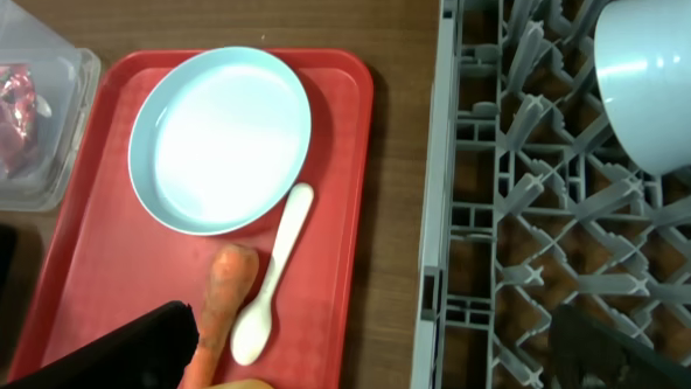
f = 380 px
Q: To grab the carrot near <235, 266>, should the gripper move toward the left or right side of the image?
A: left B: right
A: A
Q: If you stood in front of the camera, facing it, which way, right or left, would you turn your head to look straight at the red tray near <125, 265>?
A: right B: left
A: A
